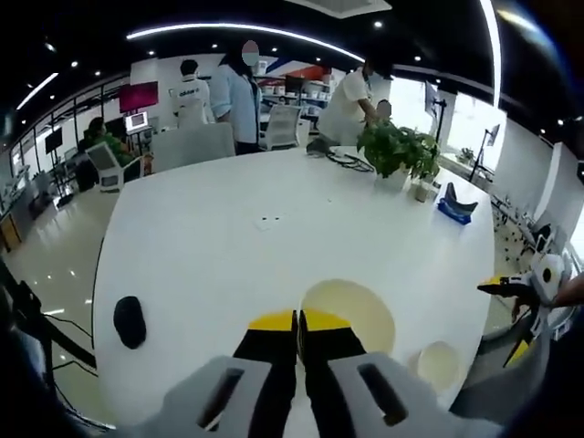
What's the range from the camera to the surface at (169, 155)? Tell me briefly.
The depth is 0.748 m.
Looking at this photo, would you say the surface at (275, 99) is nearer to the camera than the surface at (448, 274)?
No
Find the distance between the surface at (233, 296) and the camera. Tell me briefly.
0.310 m from the camera.
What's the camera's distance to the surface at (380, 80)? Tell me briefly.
Close to 4.478 m.
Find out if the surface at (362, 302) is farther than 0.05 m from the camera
Yes
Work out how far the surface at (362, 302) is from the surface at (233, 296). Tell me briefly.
Estimated: 0.257 m.
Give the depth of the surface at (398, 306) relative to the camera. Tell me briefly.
The surface at (398, 306) sits about 0.309 m away.
